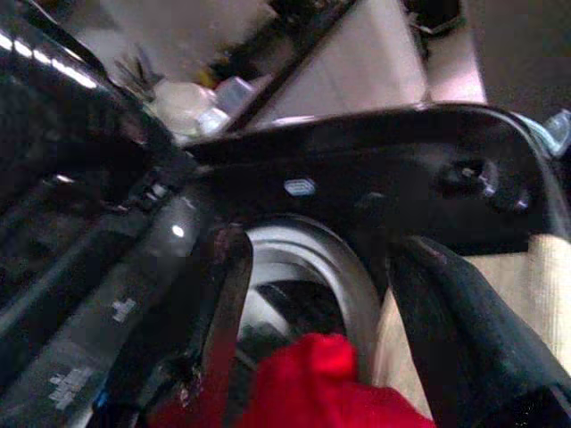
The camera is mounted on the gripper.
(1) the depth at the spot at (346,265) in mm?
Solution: 422
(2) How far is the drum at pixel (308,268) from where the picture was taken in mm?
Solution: 486
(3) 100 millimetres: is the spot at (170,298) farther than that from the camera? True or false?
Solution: false
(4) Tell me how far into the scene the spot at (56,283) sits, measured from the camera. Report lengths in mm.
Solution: 384
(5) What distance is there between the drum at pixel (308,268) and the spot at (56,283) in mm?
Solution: 292
